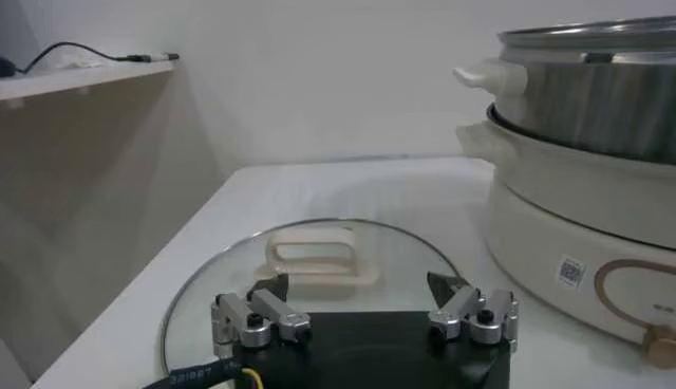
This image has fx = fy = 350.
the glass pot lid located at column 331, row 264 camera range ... 324 mm
